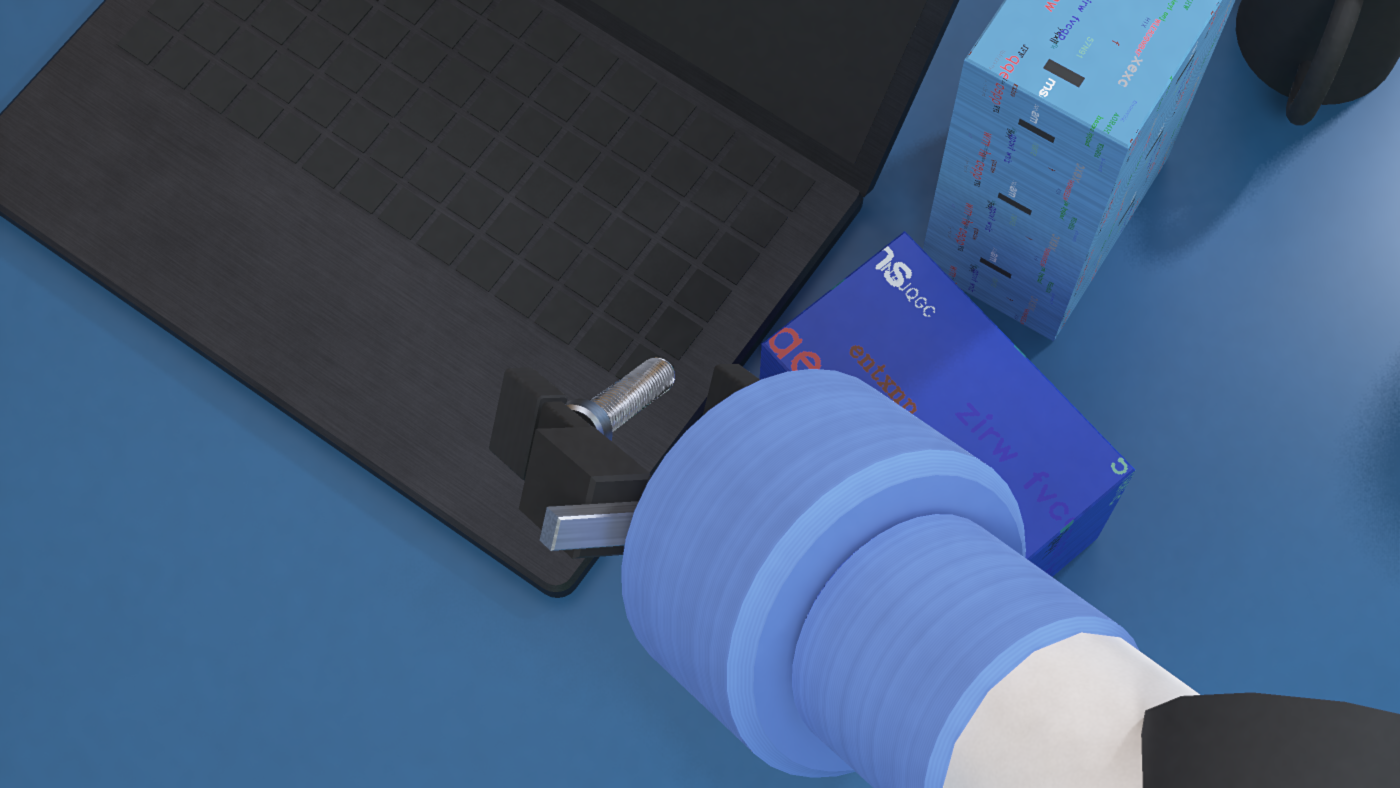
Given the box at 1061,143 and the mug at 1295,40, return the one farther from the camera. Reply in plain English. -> Between the box at 1061,143 and the mug at 1295,40, the object deeper in the scene is the mug.
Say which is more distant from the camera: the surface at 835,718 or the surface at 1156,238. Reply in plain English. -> For the surface at 835,718 versus the surface at 1156,238, the deeper object is the surface at 1156,238.
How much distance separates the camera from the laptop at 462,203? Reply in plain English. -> Relative to the camera, the laptop at 462,203 sits at a depth of 86.2 centimeters.
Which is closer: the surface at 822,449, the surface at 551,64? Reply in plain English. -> In the depth comparison of the surface at 822,449 and the surface at 551,64, the closer one is the surface at 822,449.
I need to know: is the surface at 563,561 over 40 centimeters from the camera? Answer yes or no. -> Yes
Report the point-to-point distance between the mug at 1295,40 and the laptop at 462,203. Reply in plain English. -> The distance from the mug at 1295,40 to the laptop at 462,203 is 32.9 centimeters.
